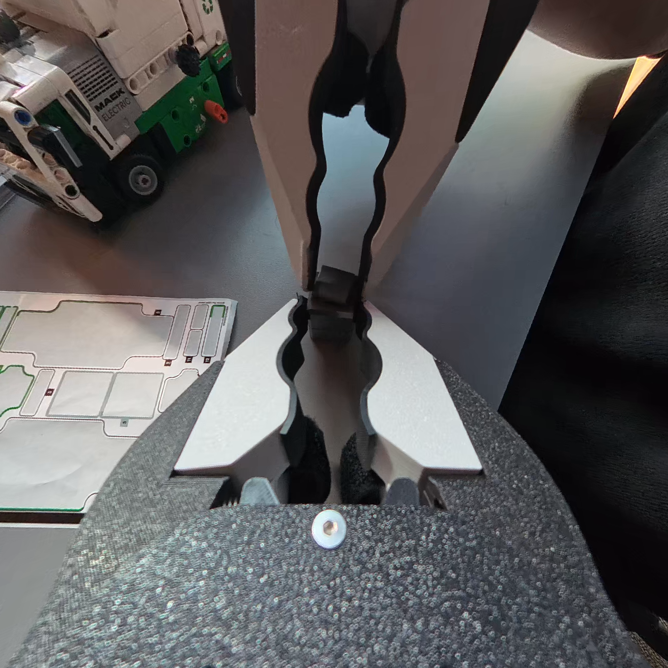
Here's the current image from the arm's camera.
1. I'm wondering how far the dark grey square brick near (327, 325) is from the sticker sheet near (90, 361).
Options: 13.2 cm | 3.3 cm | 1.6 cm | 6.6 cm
13.2 cm
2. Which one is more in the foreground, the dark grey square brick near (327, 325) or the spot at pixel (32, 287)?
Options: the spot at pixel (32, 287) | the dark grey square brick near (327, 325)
the dark grey square brick near (327, 325)
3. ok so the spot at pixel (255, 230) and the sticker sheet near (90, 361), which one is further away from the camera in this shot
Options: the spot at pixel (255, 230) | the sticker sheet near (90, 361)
the spot at pixel (255, 230)
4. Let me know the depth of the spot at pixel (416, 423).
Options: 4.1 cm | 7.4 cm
7.4 cm
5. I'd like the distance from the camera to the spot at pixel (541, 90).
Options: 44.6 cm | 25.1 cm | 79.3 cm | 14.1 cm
25.1 cm
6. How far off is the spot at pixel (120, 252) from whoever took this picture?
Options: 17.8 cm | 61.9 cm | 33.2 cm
17.8 cm
